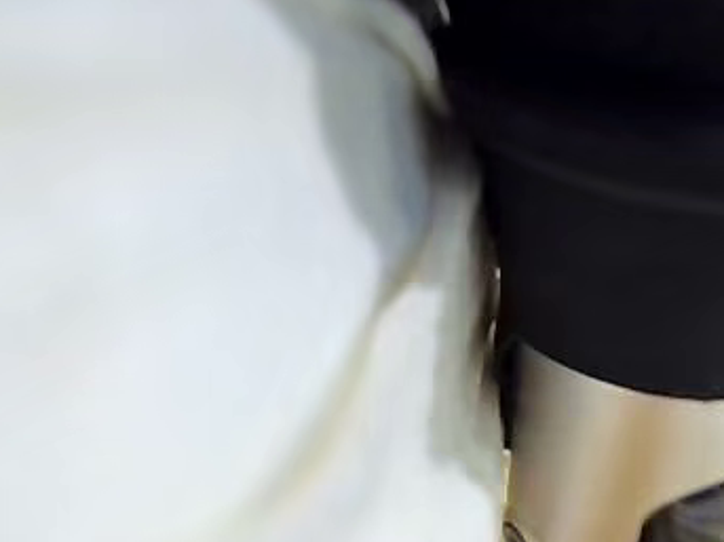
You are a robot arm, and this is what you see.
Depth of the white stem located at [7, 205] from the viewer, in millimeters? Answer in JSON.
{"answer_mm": 48}
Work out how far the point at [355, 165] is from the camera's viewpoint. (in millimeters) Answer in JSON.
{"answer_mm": 68}
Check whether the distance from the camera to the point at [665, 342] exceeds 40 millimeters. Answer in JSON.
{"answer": true}
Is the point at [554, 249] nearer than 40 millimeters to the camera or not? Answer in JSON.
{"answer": false}
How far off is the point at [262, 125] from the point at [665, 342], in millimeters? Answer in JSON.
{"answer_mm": 45}
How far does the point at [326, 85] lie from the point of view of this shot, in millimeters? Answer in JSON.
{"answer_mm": 65}
